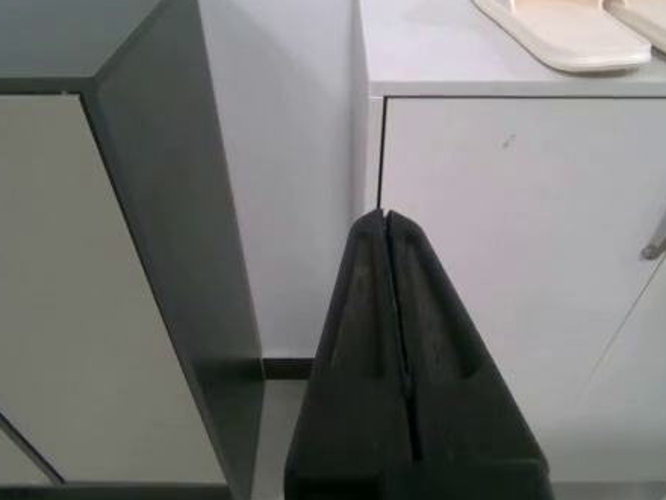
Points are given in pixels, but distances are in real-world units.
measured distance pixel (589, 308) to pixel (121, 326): 50 centimeters
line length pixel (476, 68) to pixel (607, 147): 13 centimeters
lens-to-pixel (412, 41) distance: 40 centimeters
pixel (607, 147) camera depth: 39 centimeters
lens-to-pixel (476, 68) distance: 37 centimeters
